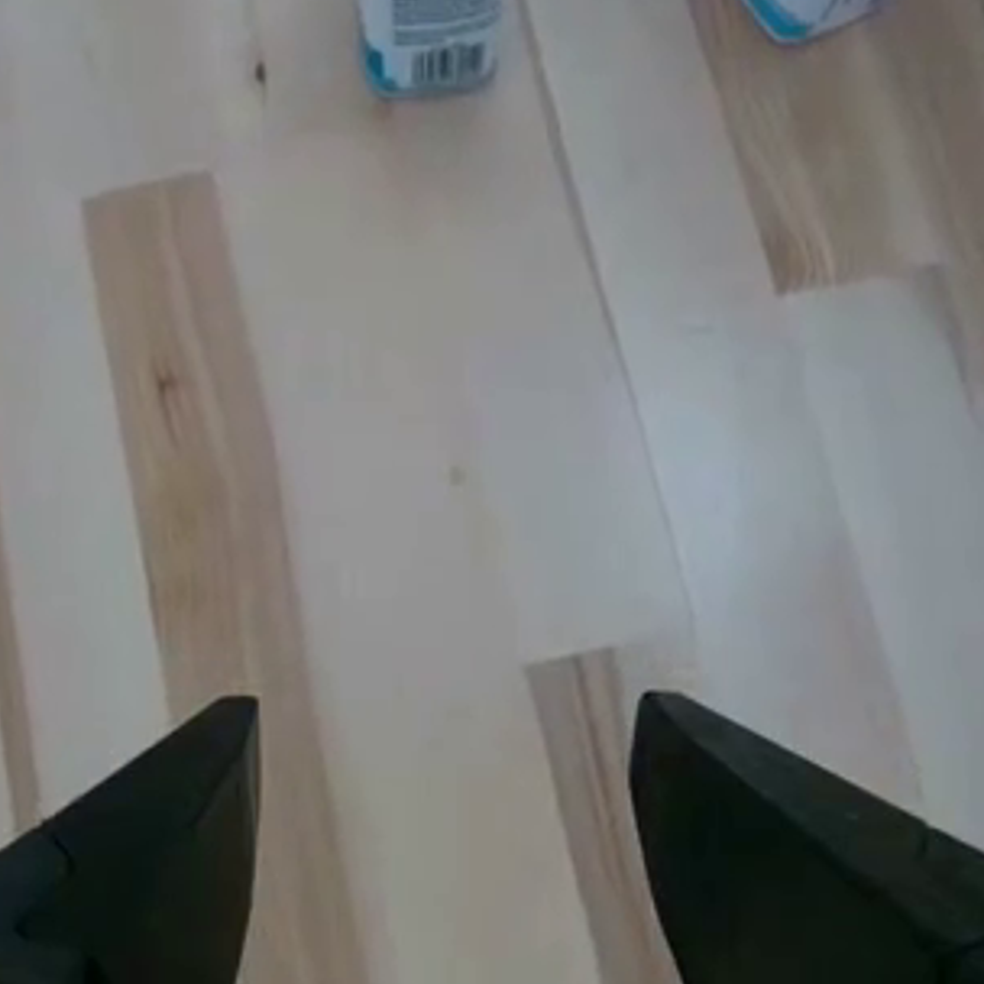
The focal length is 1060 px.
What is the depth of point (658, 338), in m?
0.27
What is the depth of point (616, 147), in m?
0.28
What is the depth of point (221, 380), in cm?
27.9
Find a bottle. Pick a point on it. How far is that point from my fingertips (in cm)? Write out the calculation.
Where the fingertips would meet: at (455, 746), depth ≈ 10.9 cm
Bottle: at (438, 33), depth ≈ 26.3 cm
Ahead = object depth − fingertip depth = 26.3 − 10.9 = 15.4 cm
Right of the fingertips ≈ 1.1 cm
Down from the fingertips ≈ -15.2 cm
Straight-line distance = √(ahead² + right² + down²) = √(15.4² + 1.1² + (-15.2)²) = 21.7 cm
